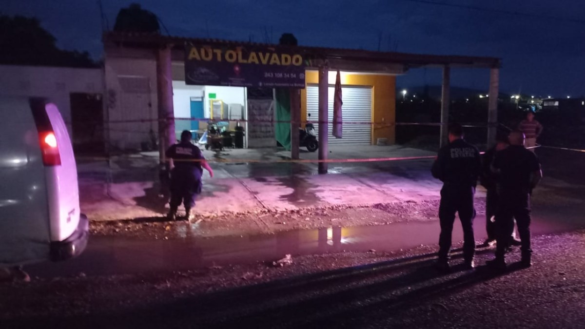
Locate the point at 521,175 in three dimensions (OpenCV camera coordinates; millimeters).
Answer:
(2751, 129, 5719)

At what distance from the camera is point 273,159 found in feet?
48.5

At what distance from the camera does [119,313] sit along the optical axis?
440 cm

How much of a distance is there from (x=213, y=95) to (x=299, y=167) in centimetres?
743

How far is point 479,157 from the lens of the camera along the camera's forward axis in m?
5.60

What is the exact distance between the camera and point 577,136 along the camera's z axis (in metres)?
25.1

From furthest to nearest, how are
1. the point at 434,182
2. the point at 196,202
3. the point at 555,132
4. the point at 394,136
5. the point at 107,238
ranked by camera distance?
the point at 555,132 > the point at 394,136 > the point at 434,182 > the point at 196,202 > the point at 107,238

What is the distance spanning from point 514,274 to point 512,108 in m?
36.8

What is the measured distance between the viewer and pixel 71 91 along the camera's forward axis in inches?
628

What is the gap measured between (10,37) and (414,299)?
90.8 ft

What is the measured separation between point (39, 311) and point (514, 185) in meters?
5.29

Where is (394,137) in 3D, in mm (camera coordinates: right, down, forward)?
(4564, -1226, 21406)

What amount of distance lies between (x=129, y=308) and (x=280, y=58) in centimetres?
783

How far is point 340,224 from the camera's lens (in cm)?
787

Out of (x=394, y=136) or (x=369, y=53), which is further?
(x=394, y=136)

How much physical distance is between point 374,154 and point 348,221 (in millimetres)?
9178

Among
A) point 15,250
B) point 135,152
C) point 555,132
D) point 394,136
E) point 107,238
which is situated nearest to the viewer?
point 15,250

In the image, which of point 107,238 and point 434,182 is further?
point 434,182

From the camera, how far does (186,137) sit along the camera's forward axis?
298 inches

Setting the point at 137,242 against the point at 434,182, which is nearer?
the point at 137,242

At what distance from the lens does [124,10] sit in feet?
65.4

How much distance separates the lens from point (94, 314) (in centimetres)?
436

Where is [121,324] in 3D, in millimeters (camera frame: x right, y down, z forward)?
(-1499, 1403, 4172)
